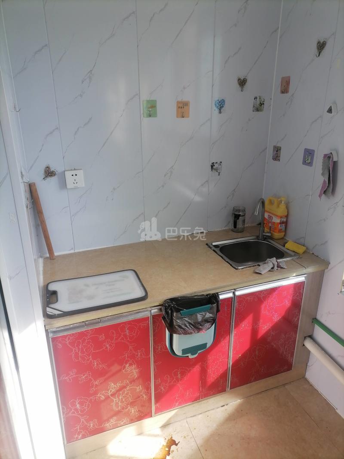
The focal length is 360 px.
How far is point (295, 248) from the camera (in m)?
1.90
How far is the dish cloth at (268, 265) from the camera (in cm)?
172.6
